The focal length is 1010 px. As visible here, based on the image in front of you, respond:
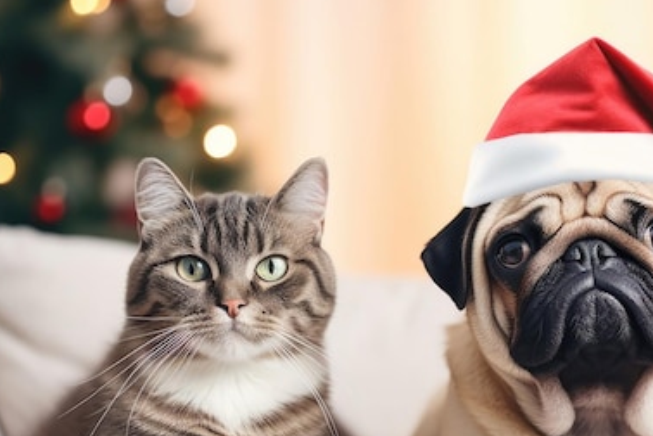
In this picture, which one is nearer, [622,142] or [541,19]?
[622,142]

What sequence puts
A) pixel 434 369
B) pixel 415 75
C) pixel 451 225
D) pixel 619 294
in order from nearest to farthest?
pixel 619 294, pixel 451 225, pixel 434 369, pixel 415 75

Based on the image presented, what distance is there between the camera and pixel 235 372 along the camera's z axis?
139cm

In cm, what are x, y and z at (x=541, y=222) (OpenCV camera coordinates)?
(28, 1, 130)

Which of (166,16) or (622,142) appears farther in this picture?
(166,16)

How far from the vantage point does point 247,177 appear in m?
3.07

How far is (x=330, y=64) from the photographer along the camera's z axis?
357cm

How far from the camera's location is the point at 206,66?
10.9ft

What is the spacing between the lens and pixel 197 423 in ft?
4.43

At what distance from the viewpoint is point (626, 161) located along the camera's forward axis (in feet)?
4.19

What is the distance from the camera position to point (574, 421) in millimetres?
1337

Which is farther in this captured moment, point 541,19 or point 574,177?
point 541,19

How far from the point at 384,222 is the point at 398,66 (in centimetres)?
54

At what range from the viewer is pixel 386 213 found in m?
3.48

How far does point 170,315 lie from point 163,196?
0.18 m

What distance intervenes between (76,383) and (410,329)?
633 millimetres

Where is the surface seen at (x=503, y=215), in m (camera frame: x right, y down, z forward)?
(0.24, 0.00, 1.36)

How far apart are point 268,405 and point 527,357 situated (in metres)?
0.37

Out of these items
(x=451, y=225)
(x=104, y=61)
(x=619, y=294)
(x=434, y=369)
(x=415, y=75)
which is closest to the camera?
(x=619, y=294)

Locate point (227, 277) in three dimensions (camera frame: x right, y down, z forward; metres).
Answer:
(-0.13, 0.08, 1.37)

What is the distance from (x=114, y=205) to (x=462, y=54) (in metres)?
1.27

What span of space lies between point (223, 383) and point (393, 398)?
0.60 metres

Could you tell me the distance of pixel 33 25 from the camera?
296 cm
